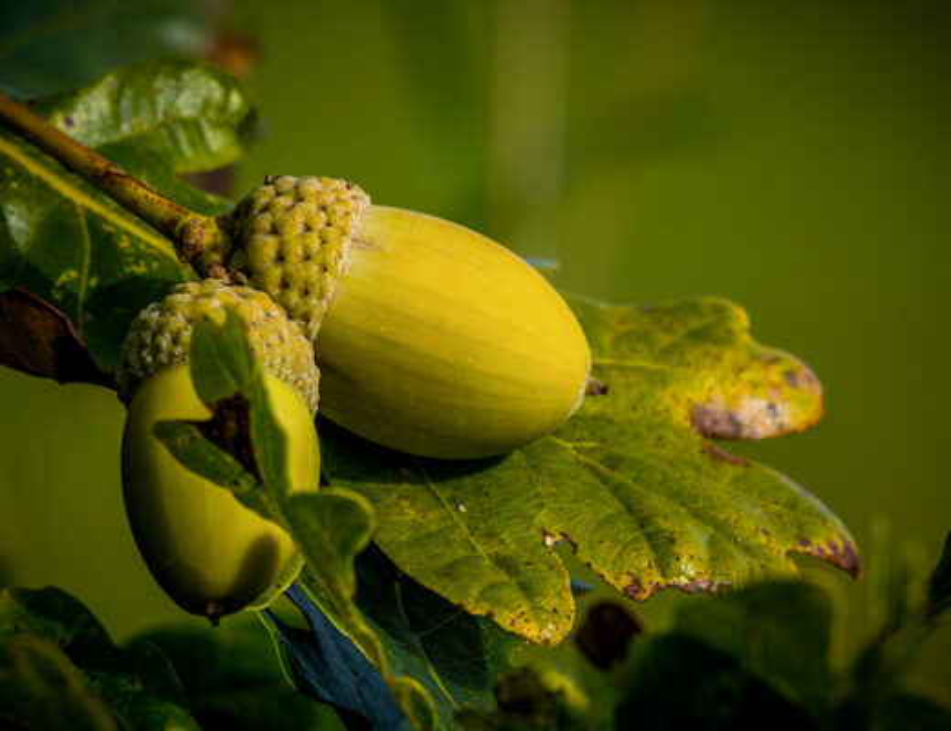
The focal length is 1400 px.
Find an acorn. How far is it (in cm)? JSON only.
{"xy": [410, 320], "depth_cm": 10.9}
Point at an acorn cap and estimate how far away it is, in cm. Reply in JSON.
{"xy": [211, 304], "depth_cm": 10.7}
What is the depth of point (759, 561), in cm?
11.2
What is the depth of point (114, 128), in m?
0.137
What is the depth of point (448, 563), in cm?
10.8
